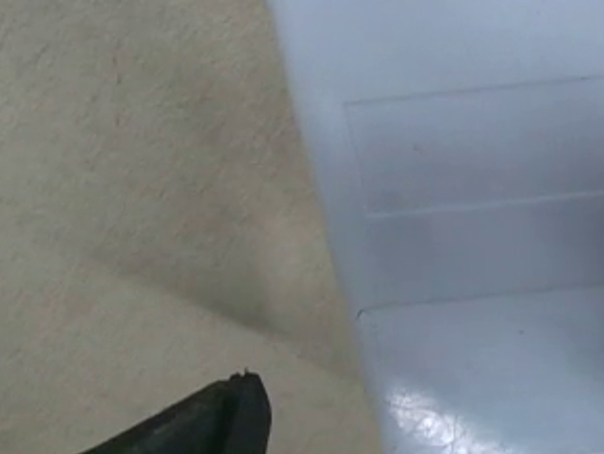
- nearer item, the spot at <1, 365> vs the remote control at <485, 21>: remote control at <485, 21>
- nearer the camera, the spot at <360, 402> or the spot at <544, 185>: spot at <544, 185>
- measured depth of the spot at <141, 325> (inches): 6.9
